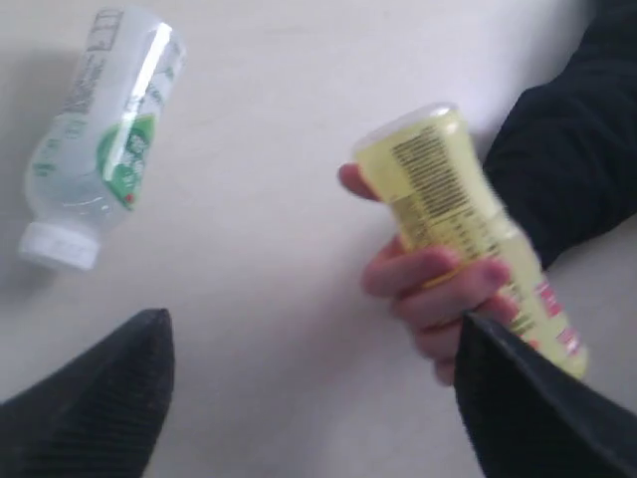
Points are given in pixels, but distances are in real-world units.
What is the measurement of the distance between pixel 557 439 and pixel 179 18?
42.4 centimetres

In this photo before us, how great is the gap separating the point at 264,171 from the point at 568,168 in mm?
254

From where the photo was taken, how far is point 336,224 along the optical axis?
411 millimetres

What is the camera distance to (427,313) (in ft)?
0.764

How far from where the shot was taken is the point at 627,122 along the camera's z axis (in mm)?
420

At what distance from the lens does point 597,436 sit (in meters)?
0.070

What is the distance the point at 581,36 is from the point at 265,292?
51.6cm

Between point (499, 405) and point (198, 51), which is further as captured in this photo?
point (198, 51)

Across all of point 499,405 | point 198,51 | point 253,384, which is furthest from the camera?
point 198,51

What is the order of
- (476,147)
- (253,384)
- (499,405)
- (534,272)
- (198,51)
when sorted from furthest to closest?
(476,147) > (198,51) > (253,384) > (534,272) > (499,405)

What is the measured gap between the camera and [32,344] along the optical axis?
1.016 ft

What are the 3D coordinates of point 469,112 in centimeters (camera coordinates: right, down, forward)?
(15.6, -10.7, 50.2)

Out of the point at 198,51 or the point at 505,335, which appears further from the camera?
the point at 198,51

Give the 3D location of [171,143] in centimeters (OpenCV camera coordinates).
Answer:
(-11.2, -5.6, 38.0)

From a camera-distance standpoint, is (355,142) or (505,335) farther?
(355,142)

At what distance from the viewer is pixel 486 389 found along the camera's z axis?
103 millimetres

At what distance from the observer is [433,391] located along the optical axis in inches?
15.72

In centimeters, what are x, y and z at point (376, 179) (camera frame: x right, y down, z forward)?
(2.9, -1.8, 23.5)

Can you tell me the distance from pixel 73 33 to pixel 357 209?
0.858 feet

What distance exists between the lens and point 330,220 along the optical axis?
41.0 cm

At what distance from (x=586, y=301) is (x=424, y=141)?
13.96 inches

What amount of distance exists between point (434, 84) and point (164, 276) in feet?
1.057

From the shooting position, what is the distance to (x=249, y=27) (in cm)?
43.9
